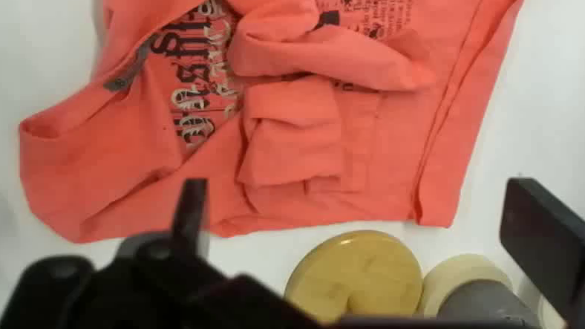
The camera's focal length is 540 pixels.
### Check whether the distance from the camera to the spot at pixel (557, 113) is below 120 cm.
yes

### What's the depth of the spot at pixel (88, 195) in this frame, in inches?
19.2 in

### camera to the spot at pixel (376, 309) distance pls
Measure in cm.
65.0 cm

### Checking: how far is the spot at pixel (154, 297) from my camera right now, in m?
0.106 m

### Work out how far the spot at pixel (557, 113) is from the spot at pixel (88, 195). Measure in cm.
50.7 cm

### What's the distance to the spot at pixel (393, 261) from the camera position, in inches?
24.9 in

